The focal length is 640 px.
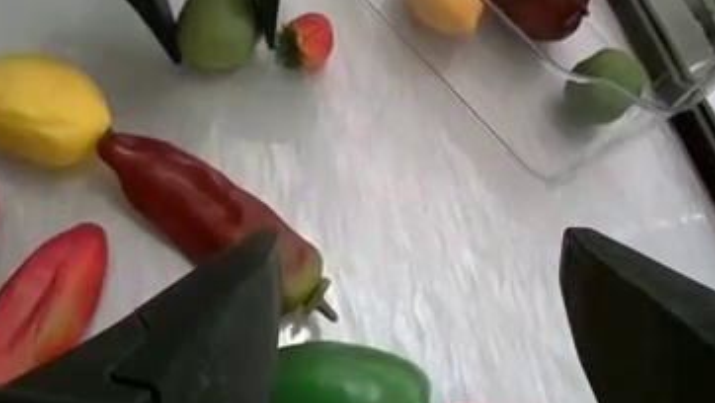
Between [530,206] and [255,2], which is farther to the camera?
[530,206]

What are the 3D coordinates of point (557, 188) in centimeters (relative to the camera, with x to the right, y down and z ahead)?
(12.7, -0.9, 40.7)

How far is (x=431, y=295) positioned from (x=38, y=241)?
200 millimetres

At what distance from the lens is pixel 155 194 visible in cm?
30.8

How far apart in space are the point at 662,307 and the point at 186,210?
10.19 inches

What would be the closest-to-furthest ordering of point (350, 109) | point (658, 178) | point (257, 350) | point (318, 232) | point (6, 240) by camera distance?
point (257, 350), point (6, 240), point (318, 232), point (350, 109), point (658, 178)

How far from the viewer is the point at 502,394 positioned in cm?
33.8

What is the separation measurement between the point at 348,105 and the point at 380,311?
12.8 centimetres

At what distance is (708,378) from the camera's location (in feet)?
0.226

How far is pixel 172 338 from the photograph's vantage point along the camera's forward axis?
0.070 meters

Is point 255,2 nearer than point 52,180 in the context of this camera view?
No

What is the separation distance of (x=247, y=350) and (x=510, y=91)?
0.378 m

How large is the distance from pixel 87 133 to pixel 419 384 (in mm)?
189

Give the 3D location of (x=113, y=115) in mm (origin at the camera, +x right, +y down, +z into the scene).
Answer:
(-133, -47, 349)

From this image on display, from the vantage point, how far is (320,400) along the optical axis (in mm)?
248

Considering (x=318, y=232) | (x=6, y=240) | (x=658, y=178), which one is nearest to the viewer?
(x=6, y=240)

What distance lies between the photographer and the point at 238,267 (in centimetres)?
9.0

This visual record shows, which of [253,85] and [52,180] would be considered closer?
[52,180]

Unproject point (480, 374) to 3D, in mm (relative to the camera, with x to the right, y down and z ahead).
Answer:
(64, 89, 340)

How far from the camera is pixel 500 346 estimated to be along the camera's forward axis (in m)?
0.350

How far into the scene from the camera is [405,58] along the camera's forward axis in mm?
421

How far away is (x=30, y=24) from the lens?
1.179ft

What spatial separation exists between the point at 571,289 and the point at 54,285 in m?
0.238
